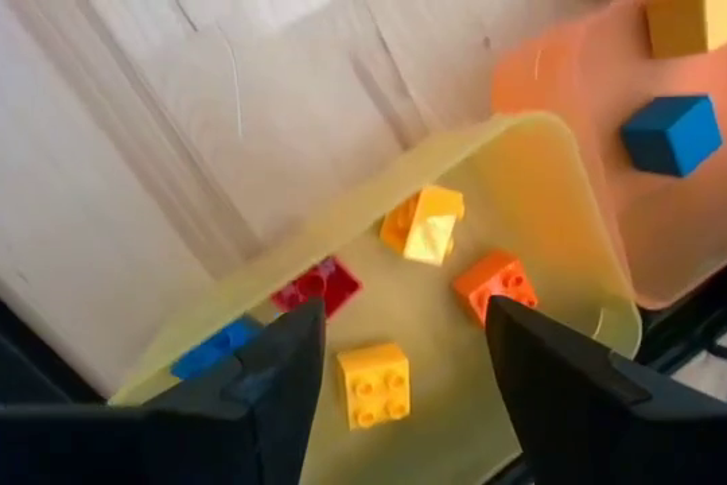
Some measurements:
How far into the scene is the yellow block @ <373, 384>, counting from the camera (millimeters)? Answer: The estimated depth of the yellow block @ <373, 384> from the camera is 205 mm.
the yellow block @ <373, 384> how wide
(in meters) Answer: The yellow block @ <373, 384> is roughly 0.03 m across.
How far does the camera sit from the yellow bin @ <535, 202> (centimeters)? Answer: The range from the camera to the yellow bin @ <535, 202> is 19 cm.
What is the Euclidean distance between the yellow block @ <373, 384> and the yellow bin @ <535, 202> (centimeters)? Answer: The real-world distance between the yellow block @ <373, 384> and the yellow bin @ <535, 202> is approximately 11 cm.
